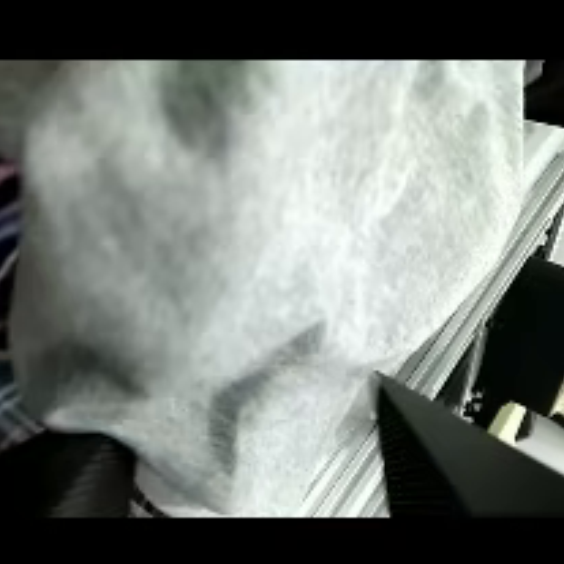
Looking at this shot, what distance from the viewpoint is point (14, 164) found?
0.165 meters

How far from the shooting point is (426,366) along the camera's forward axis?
51.8 cm

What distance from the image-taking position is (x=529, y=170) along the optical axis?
545 mm

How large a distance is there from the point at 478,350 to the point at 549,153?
180 mm

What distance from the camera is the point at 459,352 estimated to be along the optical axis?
0.534 meters

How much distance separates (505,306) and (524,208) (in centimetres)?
10.6

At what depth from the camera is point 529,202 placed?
2.061ft

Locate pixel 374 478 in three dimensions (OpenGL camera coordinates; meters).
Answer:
(0.066, -0.140, -0.466)

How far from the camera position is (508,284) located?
573mm

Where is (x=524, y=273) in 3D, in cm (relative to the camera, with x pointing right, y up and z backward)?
(21.2, 0.7, -58.3)

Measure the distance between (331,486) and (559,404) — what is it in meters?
0.304

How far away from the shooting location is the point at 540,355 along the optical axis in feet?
1.870

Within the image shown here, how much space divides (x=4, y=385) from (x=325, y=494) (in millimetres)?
309

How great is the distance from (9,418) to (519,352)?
48.5cm

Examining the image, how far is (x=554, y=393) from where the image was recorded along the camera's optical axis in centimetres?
58.1

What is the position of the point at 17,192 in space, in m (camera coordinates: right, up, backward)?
(-0.069, 0.024, -0.169)

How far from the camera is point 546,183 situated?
648mm
